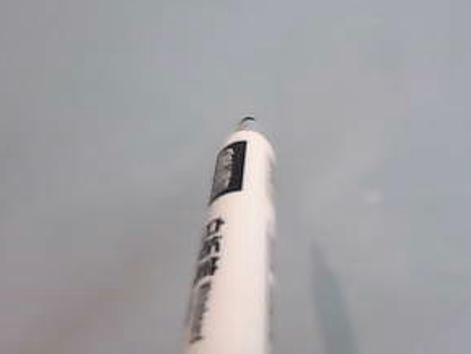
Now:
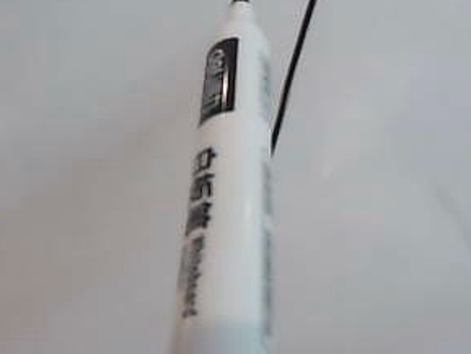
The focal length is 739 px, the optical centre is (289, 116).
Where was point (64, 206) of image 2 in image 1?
[1, 324]
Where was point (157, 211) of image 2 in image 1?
[49, 324]
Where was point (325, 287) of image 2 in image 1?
out of view
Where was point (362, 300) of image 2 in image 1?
out of view
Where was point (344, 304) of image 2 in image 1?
out of view
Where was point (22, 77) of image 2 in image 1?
out of view
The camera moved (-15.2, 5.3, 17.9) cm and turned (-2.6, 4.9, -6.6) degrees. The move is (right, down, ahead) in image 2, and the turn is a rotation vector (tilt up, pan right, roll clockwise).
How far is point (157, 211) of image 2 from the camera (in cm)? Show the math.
Match in image 1: (49, 324)
Lens distortion: small
With the camera's turn undone = (49, 324) rotated by (2.6, -4.9, 6.6) degrees = (-41, 261)
Shift in x = -41 - 157 = -198 px
Pixels from centre = -41 - 289 = -330 px
Depth = (focal length × move right - pixels from centre × move ahead) / shift = (739 × (-15.2) - (-330) × 17.9) / (-198) = (-11232.8 - (-5907)) / (-198) = -5325.8 / (-198) = 26.9 cm
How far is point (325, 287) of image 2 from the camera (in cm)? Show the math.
Match in image 1: out of view, so can't triangulate
Depth ≈ 25.5 cm
